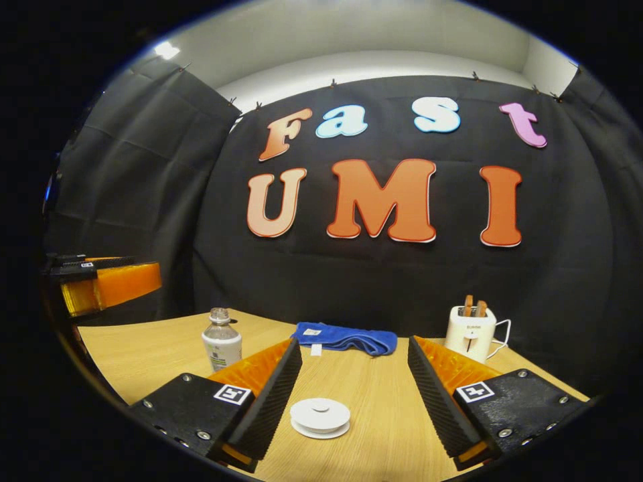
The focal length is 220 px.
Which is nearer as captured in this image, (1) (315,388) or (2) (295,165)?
(1) (315,388)

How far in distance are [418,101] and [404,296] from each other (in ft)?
3.099

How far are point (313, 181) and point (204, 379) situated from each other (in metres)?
0.834

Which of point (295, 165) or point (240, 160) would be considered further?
point (240, 160)

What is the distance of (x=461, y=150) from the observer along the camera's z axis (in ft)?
1.890

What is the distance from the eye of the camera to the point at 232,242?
948mm

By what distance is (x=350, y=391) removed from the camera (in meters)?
0.333

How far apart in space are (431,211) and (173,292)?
1187mm

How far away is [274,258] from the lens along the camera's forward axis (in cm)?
83.7

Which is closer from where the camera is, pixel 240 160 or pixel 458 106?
pixel 458 106

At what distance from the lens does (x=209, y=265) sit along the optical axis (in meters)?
0.988

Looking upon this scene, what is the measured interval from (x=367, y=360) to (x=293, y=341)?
0.483 metres

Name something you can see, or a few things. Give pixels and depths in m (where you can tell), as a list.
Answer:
- white toaster (471, 331): 0.341 m
- bottle (222, 341)
- folded blue cloth (345, 337): 0.592 m
- table (155, 348)

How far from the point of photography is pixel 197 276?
100.5 centimetres

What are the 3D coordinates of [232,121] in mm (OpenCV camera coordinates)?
(-708, -1006, 1269)

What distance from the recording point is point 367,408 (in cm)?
26.7

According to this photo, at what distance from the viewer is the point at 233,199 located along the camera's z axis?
3.318ft

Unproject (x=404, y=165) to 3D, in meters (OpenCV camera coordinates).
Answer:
(0.285, -0.309, 0.670)
